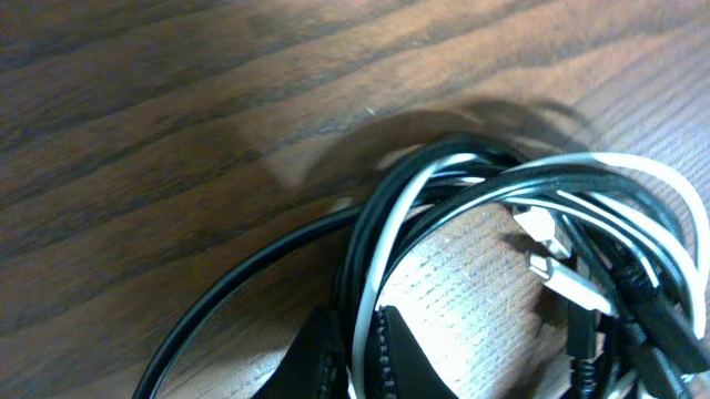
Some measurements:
real distance pixel (472, 255) to pixel (586, 273) (m) ... 0.04
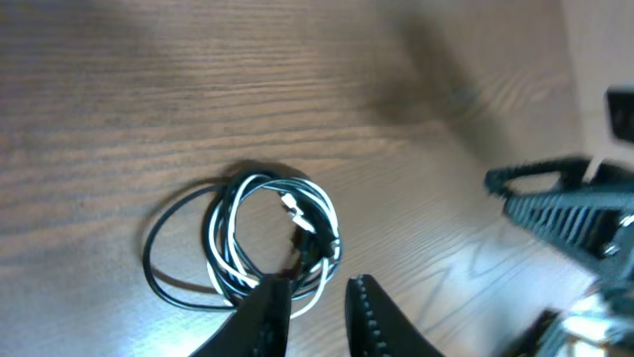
real distance pixel (395, 94) to pixel (196, 112) (m) ... 0.24
